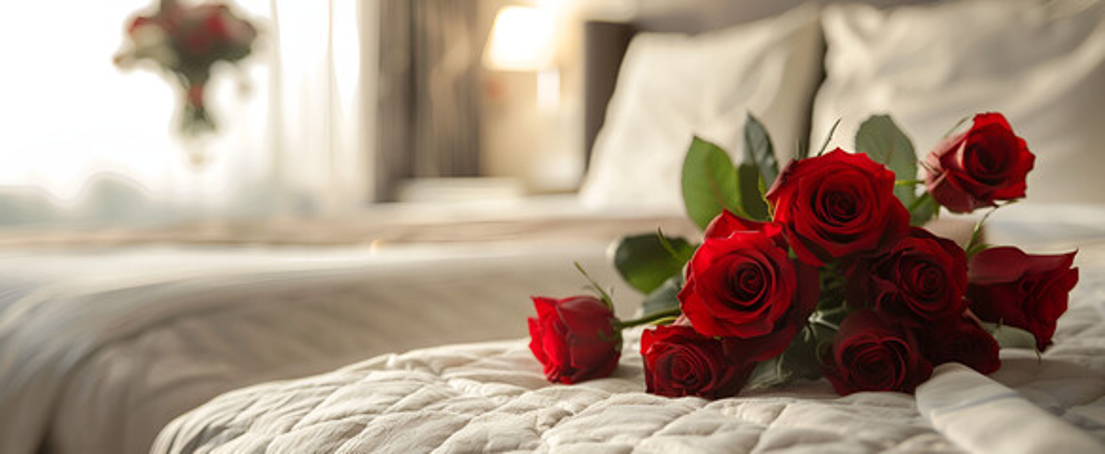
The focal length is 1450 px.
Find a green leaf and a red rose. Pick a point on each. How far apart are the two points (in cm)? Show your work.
Green leaf: pixel (708, 182), depth ≈ 82.0 cm
Red rose: pixel (837, 207), depth ≈ 71.7 cm
Offset in the image plane ≈ 5.5 cm
Depth offset = 82.0 − 71.7 = 10.3 cm
Straight-line distance = √(offset in the image plane² + depth offset²) = √(5.5² + 10.3²) = 11.7 cm
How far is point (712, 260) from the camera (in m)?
0.721
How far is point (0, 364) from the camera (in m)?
1.088
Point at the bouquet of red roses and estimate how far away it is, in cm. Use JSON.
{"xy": [822, 273], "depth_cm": 75.9}
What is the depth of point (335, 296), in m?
1.211
